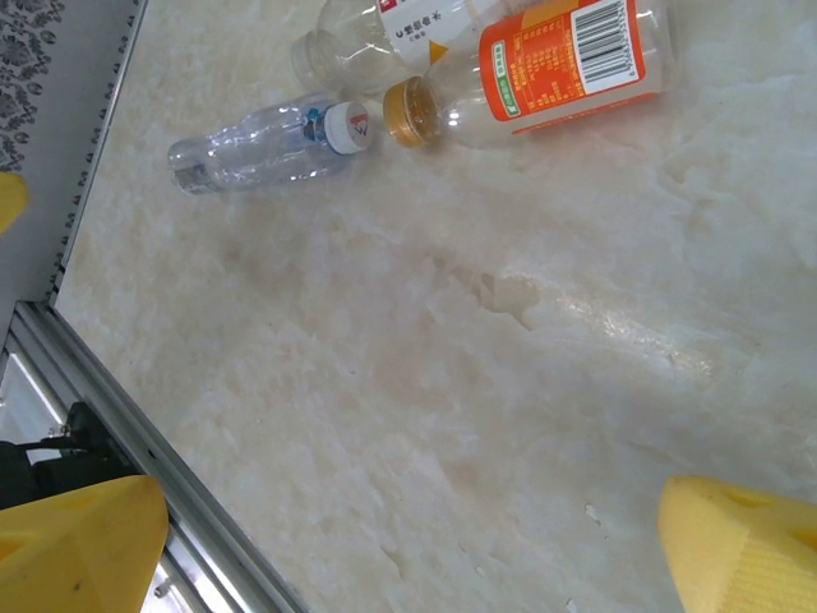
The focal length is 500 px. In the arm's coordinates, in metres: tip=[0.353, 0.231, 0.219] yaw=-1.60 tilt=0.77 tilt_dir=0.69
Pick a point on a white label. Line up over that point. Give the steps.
White label: at (603, 38)
Spot straight below the gripper: (619, 410)
Offset right in the picture: about 0.013 m (measured parallel to the ground, though from here the point appears left of the landing spot)
Offset up in the picture: about 0.170 m
Picture right, in the arm's axes = (cos(yaw), sin(yaw)) = (cos(-1.60), sin(-1.60)) = (-0.029, -1.000)
Picture up, in the arm's axes = (-sin(yaw), cos(yaw)) = (1.000, -0.029)
Move = offset right * picture right + offset up * picture up = 0.013 * (-0.029, -1.000) + 0.170 * (1.000, -0.029) = (0.170, -0.018) m
Goal = tip + move = (0.353, 0.231) + (0.170, -0.018) = (0.523, 0.213) m
Distance to move = sqrt(0.170^2 + (-0.018)^2) = 0.171 m
Lined up already (within 0.02 m)? 0.171 >= 0.02, so no
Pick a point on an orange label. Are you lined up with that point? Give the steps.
Orange label: at (563, 51)
Spot straight below the gripper: (619, 410)
Offset right in the picture: about -0.005 m
Offset up in the picture: about 0.171 m
Picture right, in the arm's axes = (cos(yaw), sin(yaw)) = (cos(-1.60), sin(-1.60)) = (-0.029, -1.000)
Picture up, in the arm's axes = (-sin(yaw), cos(yaw)) = (1.000, -0.029)
Move = offset right * picture right + offset up * picture up = -0.005 * (-0.029, -1.000) + 0.171 * (1.000, -0.029) = (0.171, 0.000) m
Goal = tip + move = (0.353, 0.231) + (0.171, 0.000) = (0.524, 0.231) m
Distance to move = sqrt(0.171^2 + 0.000^2) = 0.171 m
Lined up (within 0.02 m)? 0.171 >= 0.02, so no
